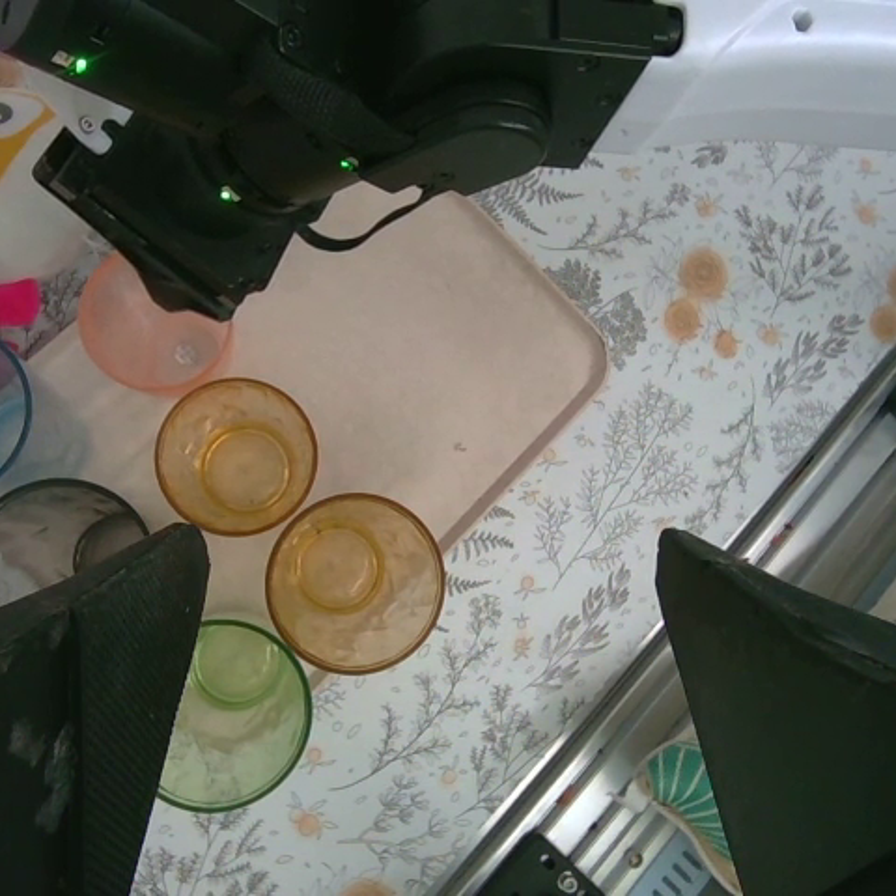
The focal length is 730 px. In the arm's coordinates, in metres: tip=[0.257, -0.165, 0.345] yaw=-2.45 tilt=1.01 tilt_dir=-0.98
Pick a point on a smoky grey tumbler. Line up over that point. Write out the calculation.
Smoky grey tumbler: pixel (28, 532)
Going straight down, the gripper lands at: (348, 543)
Offset right in the picture ≈ -0.167 m
Offset up in the picture ≈ 0.004 m
Picture right, in the arm's axes = (cos(yaw), sin(yaw)) = (cos(-2.45), sin(-2.45)) = (-0.770, -0.638)
Picture up, in the arm's axes = (-sin(yaw), cos(yaw)) = (0.638, -0.770)
Move = offset right × picture right + offset up × picture up = -0.167 × (-0.770, -0.638) + 0.004 × (0.638, -0.770) = (0.131, 0.103) m
Target = tip + move = (0.257, -0.165) + (0.131, 0.103) = (0.388, -0.062) m
Distance to move = √(0.131² + 0.103²) = 0.167 m
Already lined up (within 0.02 m)? 0.167 ≥ 0.02, so no
